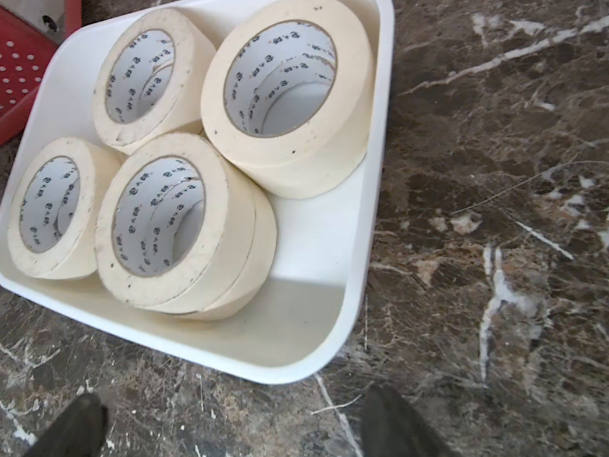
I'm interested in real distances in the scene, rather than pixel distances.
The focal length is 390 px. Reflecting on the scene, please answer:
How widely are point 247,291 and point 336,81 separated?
146 mm

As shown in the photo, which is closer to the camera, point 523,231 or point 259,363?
point 259,363

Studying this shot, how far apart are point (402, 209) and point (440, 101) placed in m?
0.08

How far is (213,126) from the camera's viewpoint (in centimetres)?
25.4

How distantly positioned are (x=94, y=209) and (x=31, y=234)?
0.09 m

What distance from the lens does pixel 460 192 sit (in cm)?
27.2

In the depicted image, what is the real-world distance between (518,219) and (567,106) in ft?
0.23

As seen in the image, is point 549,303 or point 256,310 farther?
point 256,310

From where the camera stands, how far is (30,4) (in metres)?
0.37

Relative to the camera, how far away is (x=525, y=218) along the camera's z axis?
0.26m

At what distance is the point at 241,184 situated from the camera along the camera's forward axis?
0.837ft

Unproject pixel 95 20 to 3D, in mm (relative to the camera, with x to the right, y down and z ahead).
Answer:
(-283, -263, 466)

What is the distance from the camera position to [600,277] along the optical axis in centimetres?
24.1

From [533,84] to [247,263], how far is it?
212mm

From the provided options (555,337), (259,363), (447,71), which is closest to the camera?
(259,363)

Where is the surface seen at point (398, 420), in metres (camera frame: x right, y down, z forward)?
(0.018, 0.036, 0.089)

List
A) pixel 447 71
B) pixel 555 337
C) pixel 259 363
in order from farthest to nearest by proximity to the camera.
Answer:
1. pixel 447 71
2. pixel 555 337
3. pixel 259 363

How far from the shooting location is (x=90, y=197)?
0.941 feet

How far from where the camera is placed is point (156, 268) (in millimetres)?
293

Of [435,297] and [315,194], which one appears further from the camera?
[315,194]

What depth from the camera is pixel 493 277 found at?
0.844 feet

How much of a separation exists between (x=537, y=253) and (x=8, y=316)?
0.49 meters

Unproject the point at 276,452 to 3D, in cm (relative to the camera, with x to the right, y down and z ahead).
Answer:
(-2.2, 13.8, 27.7)
